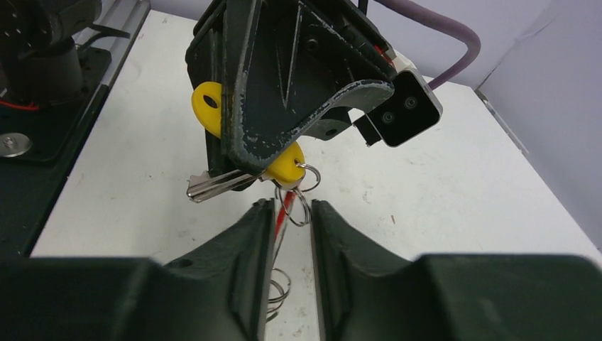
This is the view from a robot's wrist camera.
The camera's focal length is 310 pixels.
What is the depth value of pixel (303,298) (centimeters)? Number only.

27.7

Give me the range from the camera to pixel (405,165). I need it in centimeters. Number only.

45.3

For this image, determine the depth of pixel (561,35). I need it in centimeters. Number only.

59.2

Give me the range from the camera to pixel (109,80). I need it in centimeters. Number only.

38.5

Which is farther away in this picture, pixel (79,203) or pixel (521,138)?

pixel (521,138)

